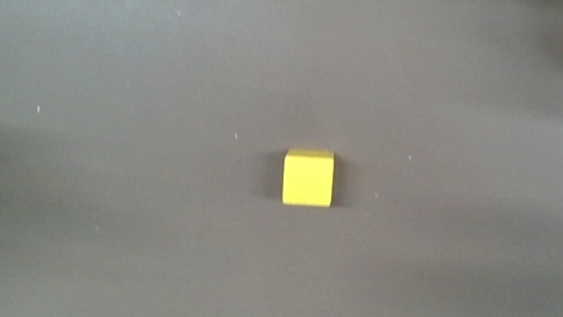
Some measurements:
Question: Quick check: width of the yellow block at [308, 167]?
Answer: 5.1cm.

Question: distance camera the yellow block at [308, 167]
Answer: 50.2cm.

